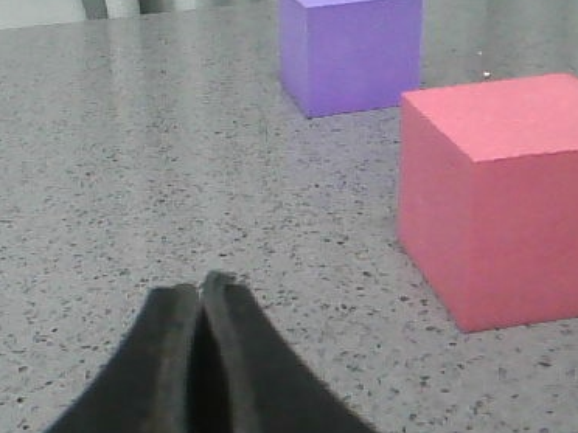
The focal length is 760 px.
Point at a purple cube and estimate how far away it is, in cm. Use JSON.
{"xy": [350, 42], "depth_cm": 38.7}
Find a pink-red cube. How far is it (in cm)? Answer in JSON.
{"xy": [532, 196], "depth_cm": 21.7}
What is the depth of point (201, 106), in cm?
43.3
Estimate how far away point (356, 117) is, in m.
0.398
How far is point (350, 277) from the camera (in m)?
0.267
